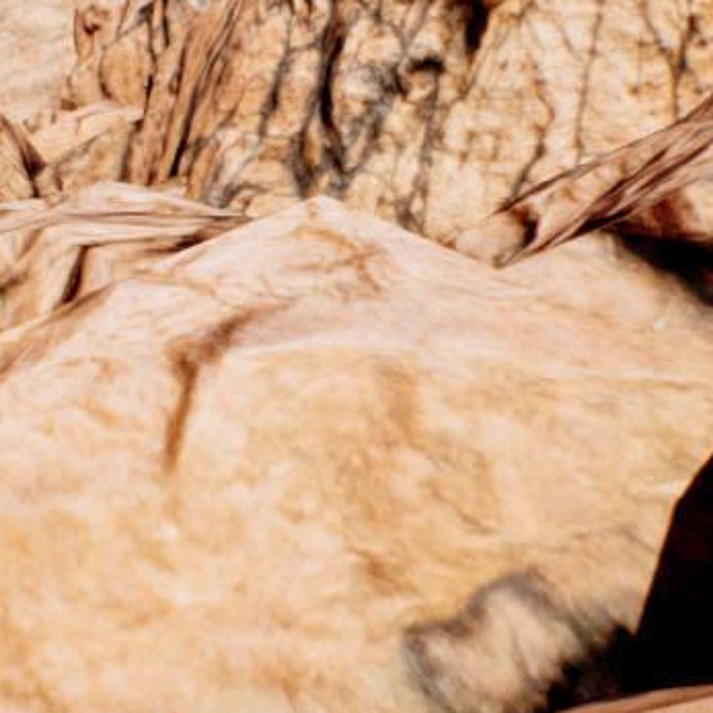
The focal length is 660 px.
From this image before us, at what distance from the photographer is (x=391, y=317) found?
5.00 metres

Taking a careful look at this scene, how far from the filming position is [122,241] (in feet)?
20.6

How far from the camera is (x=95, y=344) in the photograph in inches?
186

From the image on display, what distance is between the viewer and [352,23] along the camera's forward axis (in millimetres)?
15879

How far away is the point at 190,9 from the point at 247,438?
107 feet

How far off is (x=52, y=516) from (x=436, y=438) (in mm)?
2392

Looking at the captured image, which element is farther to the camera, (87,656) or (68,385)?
(68,385)

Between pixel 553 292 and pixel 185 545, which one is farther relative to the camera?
pixel 553 292

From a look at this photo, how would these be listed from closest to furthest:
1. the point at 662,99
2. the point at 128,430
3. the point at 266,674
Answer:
the point at 266,674 < the point at 128,430 < the point at 662,99

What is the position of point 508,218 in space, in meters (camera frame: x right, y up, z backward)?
(1.96, 1.82, -8.53)

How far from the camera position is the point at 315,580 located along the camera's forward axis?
12.7 feet

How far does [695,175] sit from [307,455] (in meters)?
3.83

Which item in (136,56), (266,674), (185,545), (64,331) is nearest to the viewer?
(266,674)

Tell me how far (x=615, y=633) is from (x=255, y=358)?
2.66m

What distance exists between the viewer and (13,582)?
3.83 meters

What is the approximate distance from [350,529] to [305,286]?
203 centimetres

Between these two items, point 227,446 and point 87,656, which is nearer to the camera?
point 87,656

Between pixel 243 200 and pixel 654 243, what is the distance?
13.1 m

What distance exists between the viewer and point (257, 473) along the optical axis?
4.12 metres

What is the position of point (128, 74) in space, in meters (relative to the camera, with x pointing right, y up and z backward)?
(-12.12, 14.94, -33.00)

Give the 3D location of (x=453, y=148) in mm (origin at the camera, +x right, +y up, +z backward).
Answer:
(2271, 4977, -15379)

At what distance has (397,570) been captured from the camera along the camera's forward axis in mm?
3918

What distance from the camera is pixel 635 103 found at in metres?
14.4
